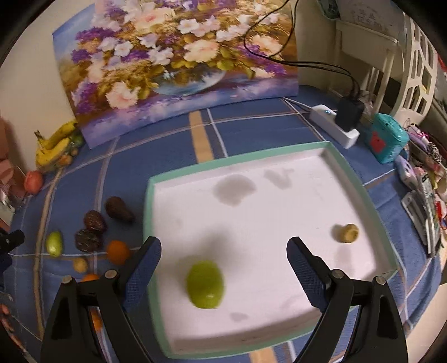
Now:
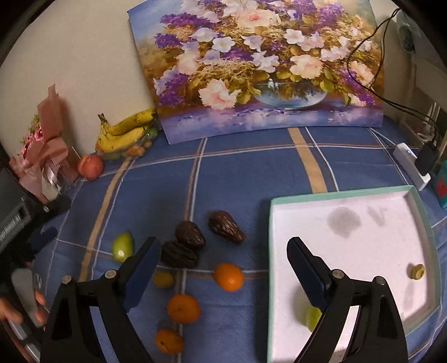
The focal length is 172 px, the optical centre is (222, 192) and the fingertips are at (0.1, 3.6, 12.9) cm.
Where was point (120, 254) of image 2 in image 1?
[52, 250]
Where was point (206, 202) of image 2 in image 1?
[110, 193]
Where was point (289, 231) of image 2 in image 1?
[168, 207]
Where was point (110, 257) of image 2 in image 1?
[48, 256]
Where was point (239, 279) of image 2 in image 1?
[124, 254]
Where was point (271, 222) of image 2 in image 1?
[149, 199]
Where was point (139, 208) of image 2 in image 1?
[66, 209]
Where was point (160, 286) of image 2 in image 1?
[79, 271]
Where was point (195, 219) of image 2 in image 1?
[102, 209]
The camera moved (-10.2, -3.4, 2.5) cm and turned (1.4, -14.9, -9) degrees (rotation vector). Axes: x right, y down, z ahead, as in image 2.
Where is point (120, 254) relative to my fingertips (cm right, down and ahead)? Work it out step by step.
Match in image 1: (52, 250)
Lens distortion: noticeable, but triangulation still works here
Without the rotation = (52, 250) rotated by (-1.4, 14.9, 9) degrees = (117, 224)
Parallax in y = 224 - 254 = -30 px
Pixels from centre = 224 - 192 = 32 px
Depth = (focal length × move down - pixels from centre × move ahead) / parallax = (172 × (-3.4) - 32 × 2.5) / (-30) = (-584.8 - 80) / (-30) = -664.8 / (-30) = 22.2 cm
Right of the camera ≈ -16.1 cm
Down from the camera ≈ 9.9 cm
From the fingertips = (right, down, depth) - fingertips = (-16.1, 9.9, 22.2) - (0.1, 3.6, 12.9) = (-16.2, 6.3, 9.3) cm
Would the fingertips close on that exact spot? no
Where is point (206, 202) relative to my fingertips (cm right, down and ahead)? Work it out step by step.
Match in image 1: (110, 193)
Lens distortion: too large to triangulate
Estimated depth ≈ 27.8 cm
Right of the camera = (x - centre x) × depth / focal length = (206 - 222) × 27.8 / 172 = -2.6 cm
Down from the camera = (y - centre y) × depth / focal length = (202 - 192) × 27.8 / 172 = 1.6 cm
From the fingertips = (right, down, depth) - fingertips = (-2.6, 1.6, 27.8) - (0.1, 3.6, 12.9) = (-2.7, -2.0, 14.9) cm
Would the fingertips close on that exact spot? no
